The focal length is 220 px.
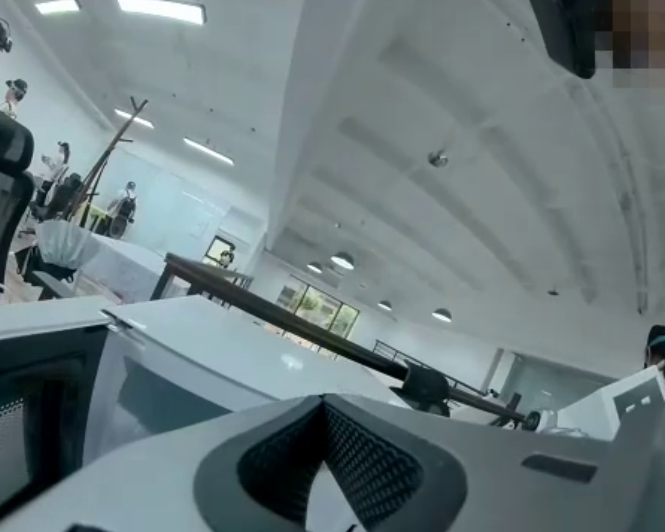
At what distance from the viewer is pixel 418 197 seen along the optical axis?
3578 millimetres

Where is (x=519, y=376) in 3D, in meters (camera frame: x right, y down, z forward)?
(4.837, 2.675, 4.442)

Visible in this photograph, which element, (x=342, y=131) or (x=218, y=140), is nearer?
(x=342, y=131)

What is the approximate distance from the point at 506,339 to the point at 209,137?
27.375ft

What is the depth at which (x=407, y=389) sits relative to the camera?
885 millimetres

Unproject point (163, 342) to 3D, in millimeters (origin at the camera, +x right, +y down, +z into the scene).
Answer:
(-138, 60, 148)

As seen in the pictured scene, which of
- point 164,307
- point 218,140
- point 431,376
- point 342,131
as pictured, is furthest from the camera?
point 218,140

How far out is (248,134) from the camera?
12.185 feet

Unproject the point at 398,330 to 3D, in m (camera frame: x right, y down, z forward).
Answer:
(1.873, 1.769, 6.014)

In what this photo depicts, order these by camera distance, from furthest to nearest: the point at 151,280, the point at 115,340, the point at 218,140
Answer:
the point at 218,140 > the point at 151,280 > the point at 115,340

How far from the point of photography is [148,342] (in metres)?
0.145

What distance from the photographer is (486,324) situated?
205.46 inches

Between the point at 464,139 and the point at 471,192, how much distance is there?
2.993 feet

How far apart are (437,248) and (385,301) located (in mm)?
2224

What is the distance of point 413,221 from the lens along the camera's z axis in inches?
161.86

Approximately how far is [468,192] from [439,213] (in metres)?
0.695

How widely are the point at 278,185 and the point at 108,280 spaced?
6.383ft

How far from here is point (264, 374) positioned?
20.3 centimetres

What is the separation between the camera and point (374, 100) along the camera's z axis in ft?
7.884

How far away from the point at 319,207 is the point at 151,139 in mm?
4202

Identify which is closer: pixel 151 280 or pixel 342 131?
pixel 151 280

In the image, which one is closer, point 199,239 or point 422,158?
point 422,158

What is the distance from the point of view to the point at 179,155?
4080mm
